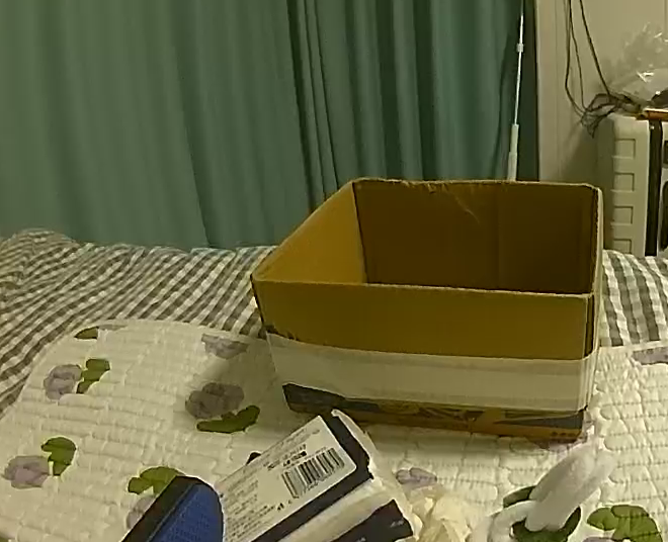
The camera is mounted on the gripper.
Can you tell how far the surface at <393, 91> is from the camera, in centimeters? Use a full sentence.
The surface at <393, 91> sits 231.6 centimeters from the camera.
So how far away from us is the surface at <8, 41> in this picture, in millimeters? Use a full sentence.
From the viewpoint of this photo, the surface at <8, 41> is 1108 millimeters away.
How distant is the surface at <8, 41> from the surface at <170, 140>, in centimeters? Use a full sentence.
The straight-line distance between the surface at <170, 140> and the surface at <8, 41> is 62.5 centimeters.
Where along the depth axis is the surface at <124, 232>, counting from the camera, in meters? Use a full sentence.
The surface at <124, 232> lies at roughly 1.518 meters from the camera.
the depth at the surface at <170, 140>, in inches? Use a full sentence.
From the lens, the surface at <170, 140> is about 66.1 inches away.
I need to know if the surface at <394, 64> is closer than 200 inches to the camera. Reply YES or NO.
YES
